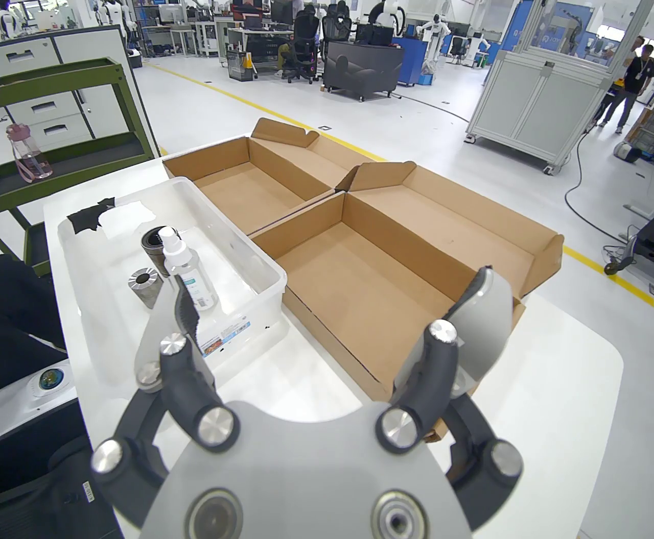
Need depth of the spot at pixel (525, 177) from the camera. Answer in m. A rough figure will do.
Approximately 2.0 metres.
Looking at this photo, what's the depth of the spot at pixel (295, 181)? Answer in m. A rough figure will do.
Around 0.5 metres.
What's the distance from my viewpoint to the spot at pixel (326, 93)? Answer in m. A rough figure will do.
Approximately 3.4 metres.
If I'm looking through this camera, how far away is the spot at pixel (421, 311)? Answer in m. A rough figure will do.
0.4 metres.
